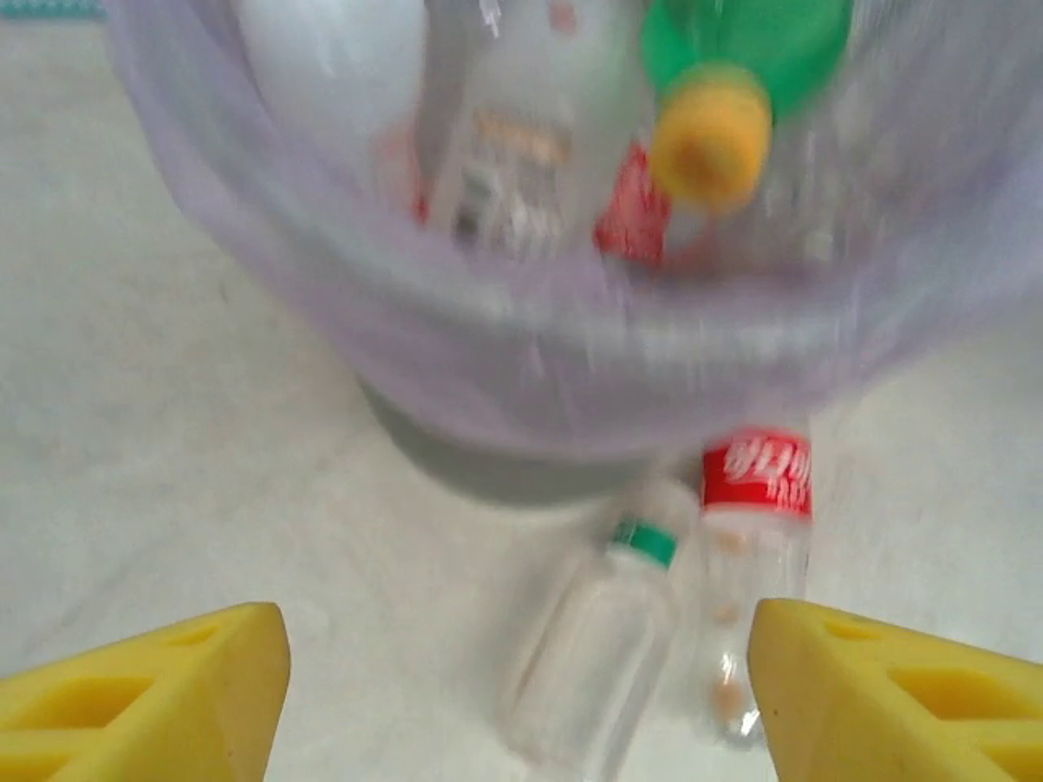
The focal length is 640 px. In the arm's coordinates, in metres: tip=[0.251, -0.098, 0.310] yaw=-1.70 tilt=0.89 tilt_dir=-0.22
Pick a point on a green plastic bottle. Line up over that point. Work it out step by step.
Green plastic bottle: at (729, 64)
Where the gripper would land: (456, 670)
Error right in the picture ≈ 0.062 m
Error up in the picture ≈ 0.146 m
Picture right, in the arm's axes = (cos(yaw), sin(yaw)) = (cos(-1.70), sin(-1.70)) = (-0.129, -0.992)
Picture up, in the arm's axes = (-sin(yaw), cos(yaw)) = (0.992, -0.129)
Move = error right * picture right + error up * picture up = 0.062 * (-0.129, -0.992) + 0.146 * (0.992, -0.129) = (0.137, -0.080) m
New position = tip + move = (0.251, -0.098) + (0.137, -0.080) = (0.388, -0.178) m
Length of the move = sqrt(0.137^2 + (-0.080)^2) = 0.159 m
Lined up before the move (within 0.02 m)? 0.159 >= 0.02, so no
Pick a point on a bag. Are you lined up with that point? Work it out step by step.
Bag: at (589, 359)
Where the gripper would land: (456, 670)
Error right in the picture ≈ 0.016 m
Error up in the picture ≈ 0.053 m
Picture right, in the arm's axes = (cos(yaw), sin(yaw)) = (cos(-1.70), sin(-1.70)) = (-0.129, -0.992)
Picture up, in the arm's axes = (-sin(yaw), cos(yaw)) = (0.992, -0.129)
Move = error right * picture right + error up * picture up = 0.016 * (-0.129, -0.992) + 0.053 * (0.992, -0.129) = (0.051, -0.023) m
New position = tip + move = (0.251, -0.098) + (0.051, -0.023) = (0.302, -0.121) m
Length of the move = sqrt(0.051^2 + (-0.023)^2) = 0.056 m
Lined up (within 0.02 m)? 0.056 >= 0.02, so no
